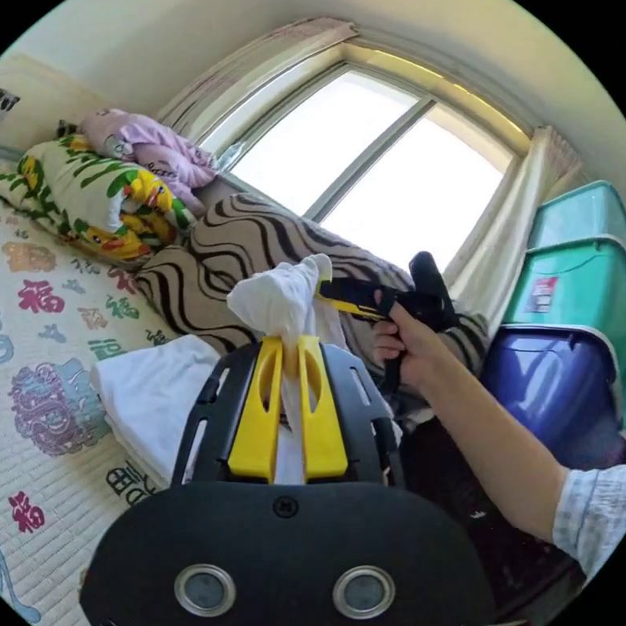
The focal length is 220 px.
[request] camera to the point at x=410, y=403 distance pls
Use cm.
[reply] 66.9
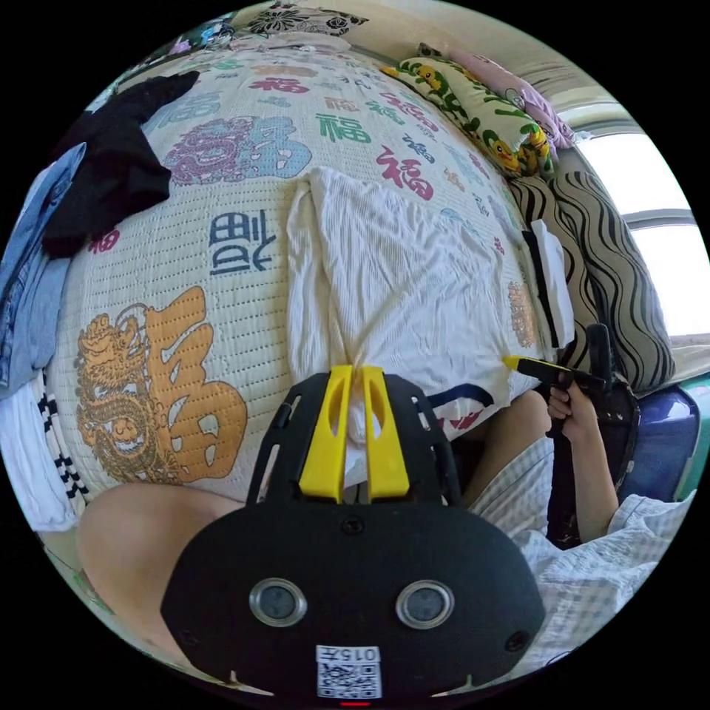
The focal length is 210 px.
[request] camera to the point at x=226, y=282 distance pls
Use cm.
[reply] 16.6
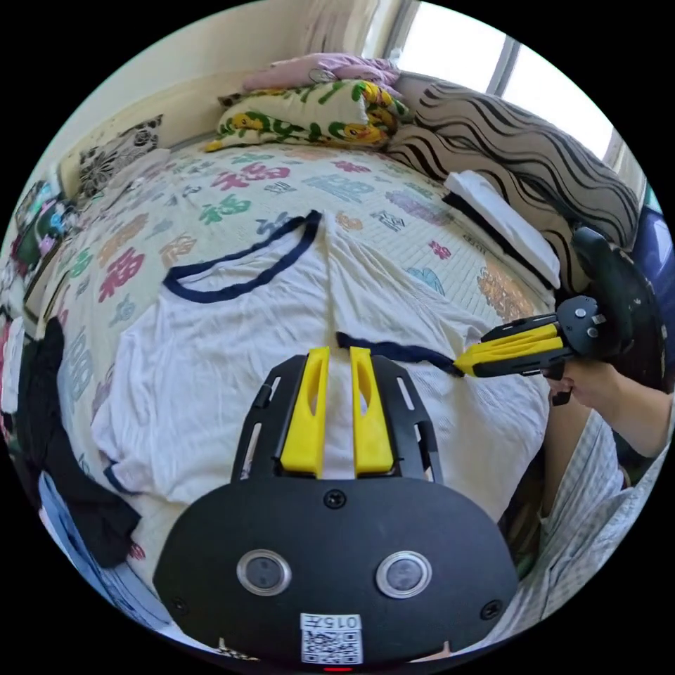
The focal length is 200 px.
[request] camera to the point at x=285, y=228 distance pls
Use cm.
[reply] 29.6
